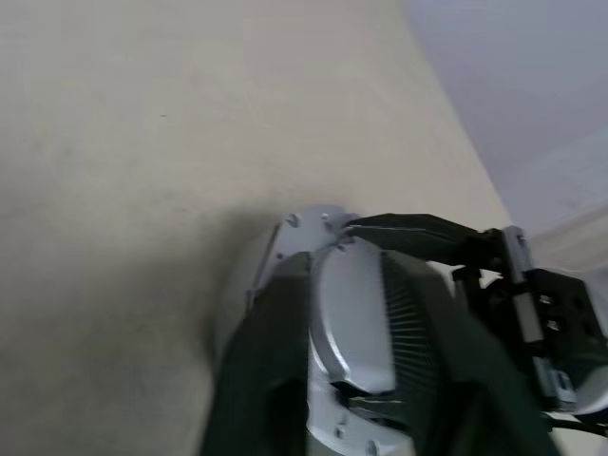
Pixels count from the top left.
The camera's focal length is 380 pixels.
Looking at the spot at pixel 36,381 and the spot at pixel 356,228, the one further back is the spot at pixel 356,228.
When the spot at pixel 67,136 and the spot at pixel 16,299 are compared by camera distance, the farther is the spot at pixel 67,136.
The distance from the camera to the spot at pixel 175,304 comes out to 130 millimeters.
In the real scene, the spot at pixel 165,252 and the spot at pixel 36,381 are separated by 54 millimeters, point to point.
Looking through the camera, the spot at pixel 542,318 is about 144 millimeters away.
The spot at pixel 165,252 lies at roughly 136 millimeters from the camera.
